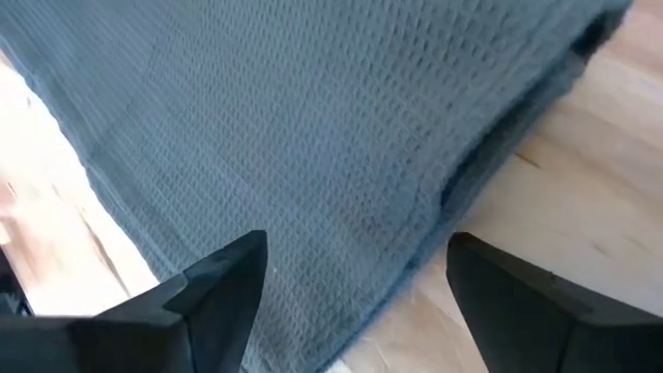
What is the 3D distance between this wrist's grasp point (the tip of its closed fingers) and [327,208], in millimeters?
22

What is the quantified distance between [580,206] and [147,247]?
0.18 m

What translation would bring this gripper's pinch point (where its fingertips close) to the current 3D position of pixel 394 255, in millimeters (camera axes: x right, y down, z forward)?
(11, 4, 5)

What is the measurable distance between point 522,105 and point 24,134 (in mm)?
286

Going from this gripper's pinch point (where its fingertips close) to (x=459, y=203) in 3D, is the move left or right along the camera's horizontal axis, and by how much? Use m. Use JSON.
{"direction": "right", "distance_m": 0.030}

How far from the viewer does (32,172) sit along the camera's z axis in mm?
219

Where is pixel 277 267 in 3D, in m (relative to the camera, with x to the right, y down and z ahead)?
(-0.020, 0.031, 0.133)

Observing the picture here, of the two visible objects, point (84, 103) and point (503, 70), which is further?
point (84, 103)

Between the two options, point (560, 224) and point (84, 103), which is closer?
point (560, 224)

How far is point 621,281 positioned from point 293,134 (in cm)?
11.0

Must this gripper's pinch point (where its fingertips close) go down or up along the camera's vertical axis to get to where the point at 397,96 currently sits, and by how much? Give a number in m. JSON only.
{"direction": "up", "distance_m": 0.049}

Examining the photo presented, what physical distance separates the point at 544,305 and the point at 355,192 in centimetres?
6.6

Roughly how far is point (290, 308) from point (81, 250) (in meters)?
0.15

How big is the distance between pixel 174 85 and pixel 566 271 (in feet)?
0.56

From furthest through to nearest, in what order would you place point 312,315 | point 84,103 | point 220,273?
1. point 84,103
2. point 312,315
3. point 220,273

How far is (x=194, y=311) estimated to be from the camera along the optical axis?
5.9 cm

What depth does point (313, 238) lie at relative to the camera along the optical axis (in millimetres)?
127

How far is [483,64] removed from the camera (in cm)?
9.9

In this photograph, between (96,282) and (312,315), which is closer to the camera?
(312,315)

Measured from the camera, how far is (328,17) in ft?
0.40

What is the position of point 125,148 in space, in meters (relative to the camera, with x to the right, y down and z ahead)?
(-0.107, -0.021, 0.178)

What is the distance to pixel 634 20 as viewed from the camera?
0.09 m

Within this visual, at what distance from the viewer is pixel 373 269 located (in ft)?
0.39

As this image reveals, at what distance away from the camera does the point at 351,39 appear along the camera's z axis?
0.12m

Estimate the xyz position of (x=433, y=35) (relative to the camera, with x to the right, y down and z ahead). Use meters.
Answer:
(0.033, -0.048, 0.106)

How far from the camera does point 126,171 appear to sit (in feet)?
0.58

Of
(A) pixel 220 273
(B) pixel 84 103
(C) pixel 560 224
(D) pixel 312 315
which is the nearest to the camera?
(A) pixel 220 273
